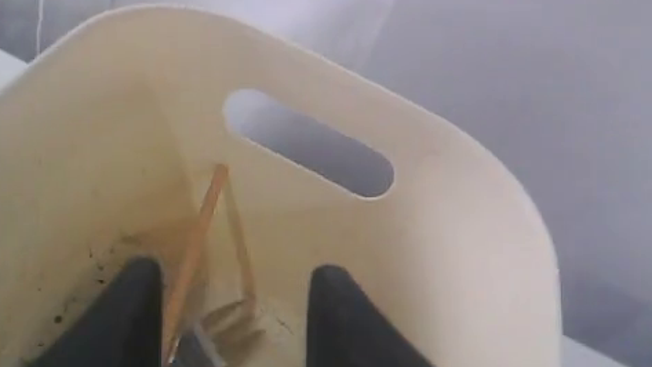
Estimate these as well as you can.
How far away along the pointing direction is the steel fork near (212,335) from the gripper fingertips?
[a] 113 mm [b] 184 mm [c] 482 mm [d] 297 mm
[b]
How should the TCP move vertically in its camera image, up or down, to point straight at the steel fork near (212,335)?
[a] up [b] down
[b]
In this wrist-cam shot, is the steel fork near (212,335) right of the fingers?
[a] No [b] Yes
[a]
